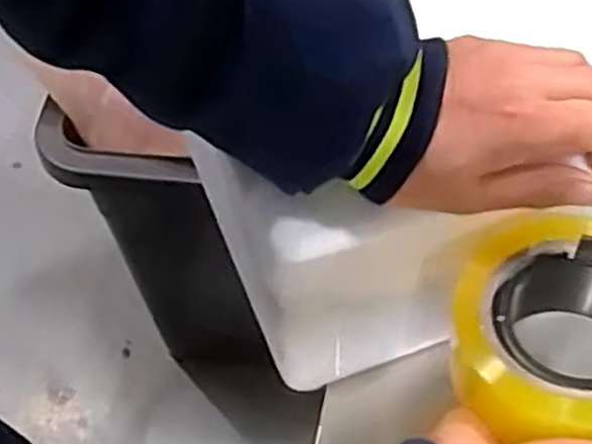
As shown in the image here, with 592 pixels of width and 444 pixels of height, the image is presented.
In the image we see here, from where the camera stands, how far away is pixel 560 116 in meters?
0.335

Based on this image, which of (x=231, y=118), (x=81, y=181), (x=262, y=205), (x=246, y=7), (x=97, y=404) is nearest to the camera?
(x=246, y=7)

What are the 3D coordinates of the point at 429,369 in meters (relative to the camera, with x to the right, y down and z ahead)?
(0.082, 0.091, 0.487)

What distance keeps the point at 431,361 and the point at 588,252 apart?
15.0 cm

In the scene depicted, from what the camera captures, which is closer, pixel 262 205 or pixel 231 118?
pixel 231 118

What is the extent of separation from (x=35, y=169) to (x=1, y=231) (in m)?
0.135

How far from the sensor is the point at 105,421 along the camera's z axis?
1.283 meters

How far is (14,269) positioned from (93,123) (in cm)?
67.2

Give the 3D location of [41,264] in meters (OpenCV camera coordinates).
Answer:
(-0.471, 0.079, 1.487)

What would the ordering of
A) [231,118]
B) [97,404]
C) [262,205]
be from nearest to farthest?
[231,118] → [262,205] → [97,404]

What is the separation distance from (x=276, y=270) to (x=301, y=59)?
0.105 metres

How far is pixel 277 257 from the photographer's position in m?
0.358

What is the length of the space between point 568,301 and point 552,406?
89 millimetres

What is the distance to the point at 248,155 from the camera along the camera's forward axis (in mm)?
345

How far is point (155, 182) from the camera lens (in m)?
0.857

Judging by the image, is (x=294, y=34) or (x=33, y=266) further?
(x=33, y=266)

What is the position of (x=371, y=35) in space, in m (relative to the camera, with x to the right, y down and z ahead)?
(0.028, -0.068, 0.297)

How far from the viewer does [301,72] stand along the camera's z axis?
30.5 cm

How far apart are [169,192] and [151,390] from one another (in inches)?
21.48

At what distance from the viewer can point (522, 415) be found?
1.051 ft

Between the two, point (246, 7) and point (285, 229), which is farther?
point (285, 229)

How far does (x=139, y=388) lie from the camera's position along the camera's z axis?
1.300 meters

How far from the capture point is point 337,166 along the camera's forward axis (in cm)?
33.2
